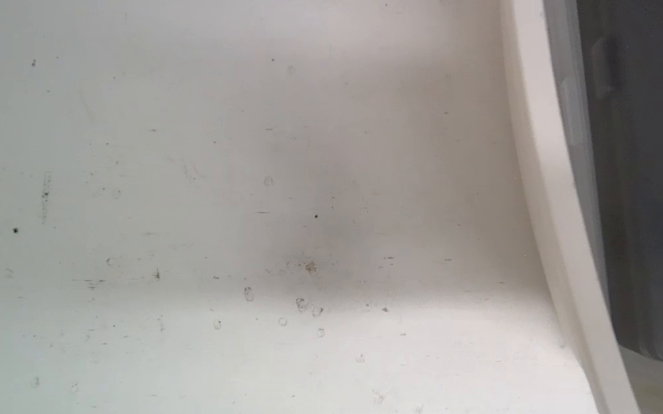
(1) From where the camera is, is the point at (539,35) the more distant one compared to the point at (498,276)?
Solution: no
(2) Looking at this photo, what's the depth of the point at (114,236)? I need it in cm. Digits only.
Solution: 20.3
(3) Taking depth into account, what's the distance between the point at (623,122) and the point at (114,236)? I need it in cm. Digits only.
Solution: 20.1
